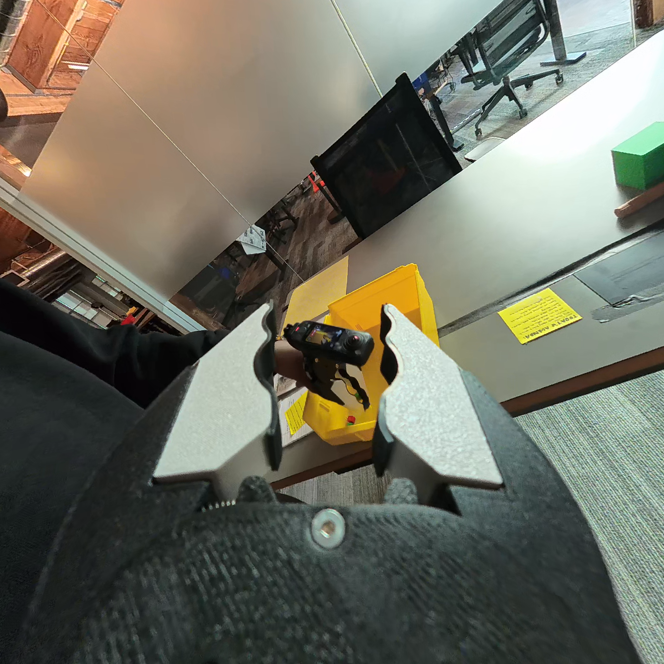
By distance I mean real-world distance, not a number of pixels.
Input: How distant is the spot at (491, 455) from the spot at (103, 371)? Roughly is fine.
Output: Looks like 49 centimeters.
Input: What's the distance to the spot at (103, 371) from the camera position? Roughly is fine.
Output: The spot at (103, 371) sits about 40 centimeters away.
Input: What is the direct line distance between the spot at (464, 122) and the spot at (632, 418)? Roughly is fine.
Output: roughly 338 centimeters
